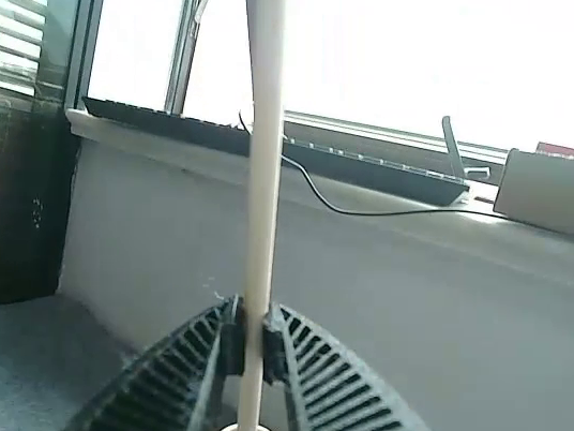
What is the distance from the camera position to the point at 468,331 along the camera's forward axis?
38.9cm

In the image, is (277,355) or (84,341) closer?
(277,355)

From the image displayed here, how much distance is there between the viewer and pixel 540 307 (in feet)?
1.170

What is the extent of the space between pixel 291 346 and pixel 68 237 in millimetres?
672

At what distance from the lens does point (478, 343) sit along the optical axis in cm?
38.5

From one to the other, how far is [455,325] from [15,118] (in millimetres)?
578

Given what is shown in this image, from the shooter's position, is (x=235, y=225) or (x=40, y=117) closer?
(x=235, y=225)

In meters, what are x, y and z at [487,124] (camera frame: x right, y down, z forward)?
(0.294, -0.133, 0.714)

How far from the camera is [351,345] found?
0.447 m

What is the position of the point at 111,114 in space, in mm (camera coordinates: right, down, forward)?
(-201, -116, 556)

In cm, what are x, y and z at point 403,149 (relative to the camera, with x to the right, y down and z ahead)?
(18.1, -10.3, 75.6)

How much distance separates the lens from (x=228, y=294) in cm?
52.8

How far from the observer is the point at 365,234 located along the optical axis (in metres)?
0.433

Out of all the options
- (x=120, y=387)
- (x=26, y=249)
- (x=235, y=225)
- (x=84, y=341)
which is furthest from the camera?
(x=26, y=249)

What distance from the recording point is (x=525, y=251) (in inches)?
13.25

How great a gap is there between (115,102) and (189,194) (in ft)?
0.431

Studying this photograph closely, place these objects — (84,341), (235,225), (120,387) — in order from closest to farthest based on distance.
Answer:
(120,387)
(235,225)
(84,341)

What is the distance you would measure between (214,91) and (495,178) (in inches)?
18.85

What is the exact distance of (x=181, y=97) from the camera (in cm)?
78.0

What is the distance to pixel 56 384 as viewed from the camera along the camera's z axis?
1.674ft

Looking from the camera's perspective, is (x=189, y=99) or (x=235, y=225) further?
(x=189, y=99)

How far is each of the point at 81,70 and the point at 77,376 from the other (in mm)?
386

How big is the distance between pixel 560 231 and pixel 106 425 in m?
0.333
